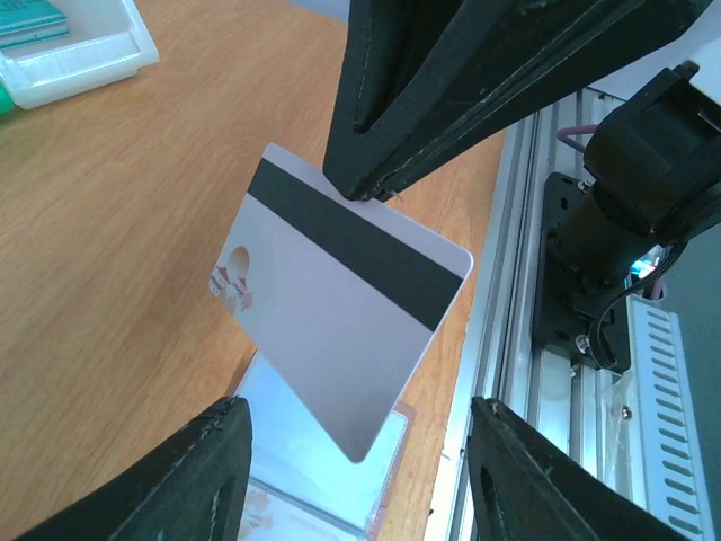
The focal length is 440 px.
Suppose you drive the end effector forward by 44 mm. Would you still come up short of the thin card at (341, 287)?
no
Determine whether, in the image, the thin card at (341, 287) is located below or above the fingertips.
above
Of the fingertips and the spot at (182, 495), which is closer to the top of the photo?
the fingertips
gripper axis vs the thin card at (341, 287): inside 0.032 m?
yes
